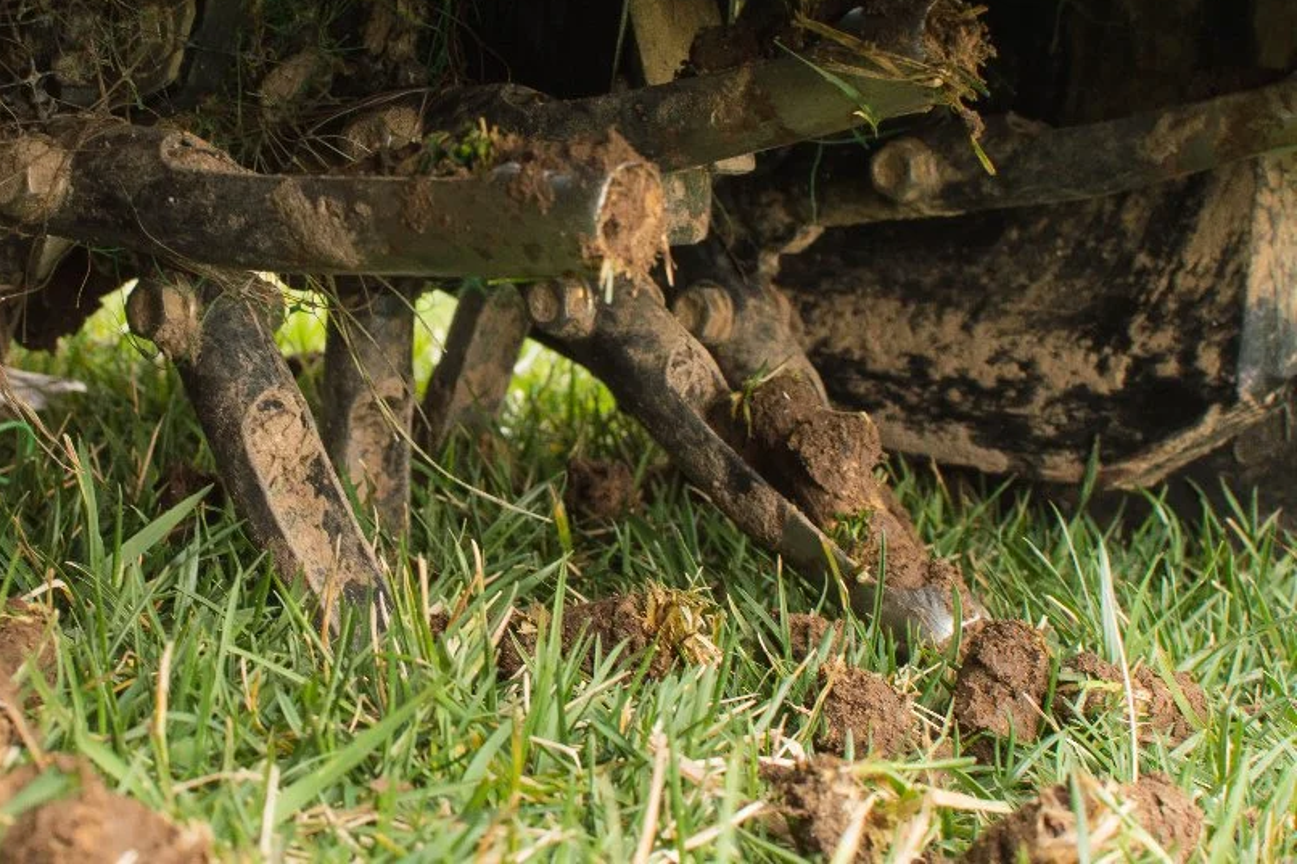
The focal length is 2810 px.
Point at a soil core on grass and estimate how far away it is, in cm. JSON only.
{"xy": [1000, 686], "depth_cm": 65.3}
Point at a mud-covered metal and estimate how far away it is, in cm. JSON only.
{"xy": [348, 213], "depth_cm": 56.5}
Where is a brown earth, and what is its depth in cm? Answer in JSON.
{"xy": [1144, 691], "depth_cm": 66.1}
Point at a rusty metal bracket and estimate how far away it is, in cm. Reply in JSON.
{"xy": [264, 438], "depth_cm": 69.3}
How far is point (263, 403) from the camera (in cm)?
69.6
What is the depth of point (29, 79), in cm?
67.3
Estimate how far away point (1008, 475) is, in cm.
83.6
